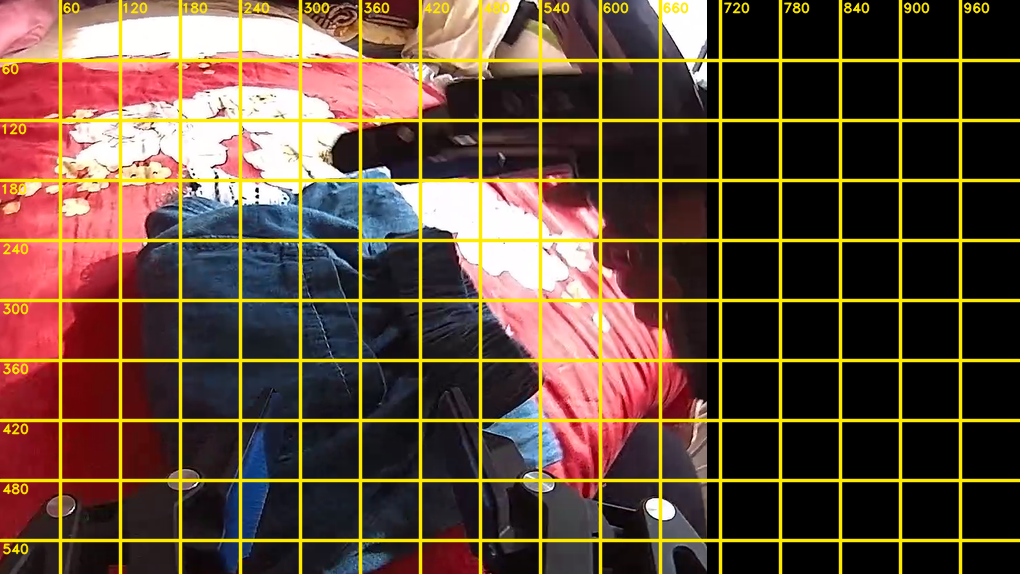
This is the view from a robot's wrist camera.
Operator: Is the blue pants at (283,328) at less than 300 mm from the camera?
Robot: Yep
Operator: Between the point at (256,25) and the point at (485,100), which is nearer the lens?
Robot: The point at (485,100)
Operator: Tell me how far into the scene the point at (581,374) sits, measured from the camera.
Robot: 252 mm
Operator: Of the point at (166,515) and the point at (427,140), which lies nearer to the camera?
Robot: The point at (166,515)
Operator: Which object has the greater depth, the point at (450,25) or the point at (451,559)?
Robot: The point at (450,25)
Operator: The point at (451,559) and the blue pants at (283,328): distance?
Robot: 128 mm
